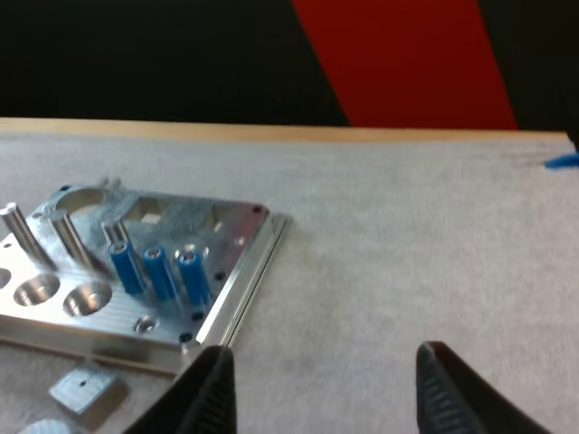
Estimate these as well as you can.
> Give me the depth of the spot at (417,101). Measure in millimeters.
1049 mm.
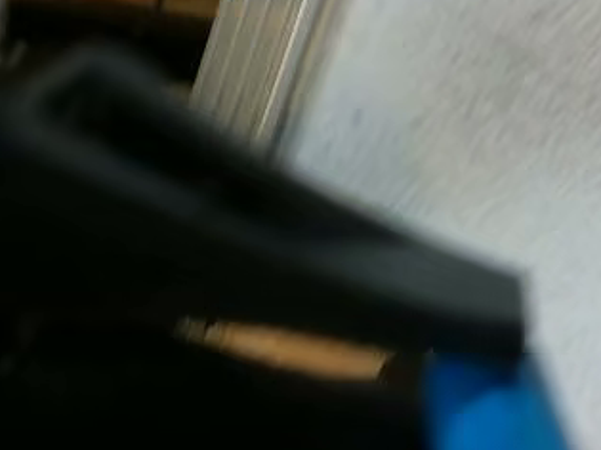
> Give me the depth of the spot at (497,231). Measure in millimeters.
444 mm.
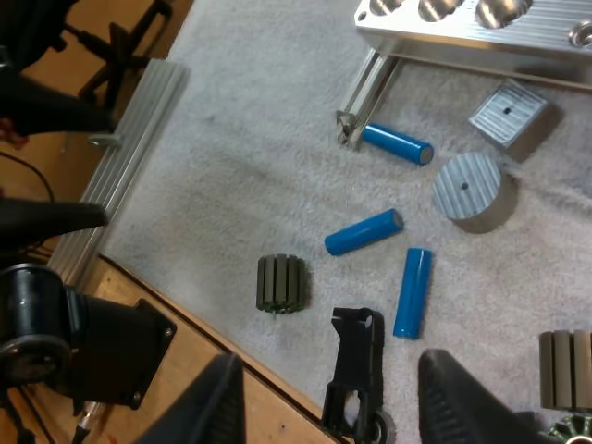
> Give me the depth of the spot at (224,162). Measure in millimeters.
615 mm.
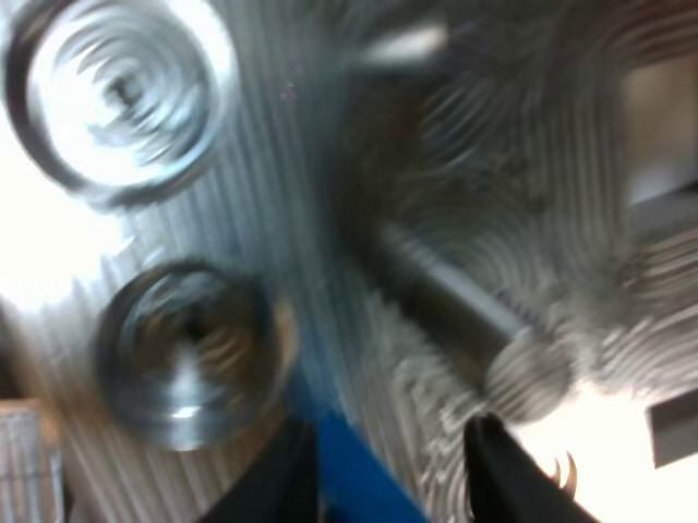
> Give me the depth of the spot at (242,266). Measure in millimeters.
138 mm.
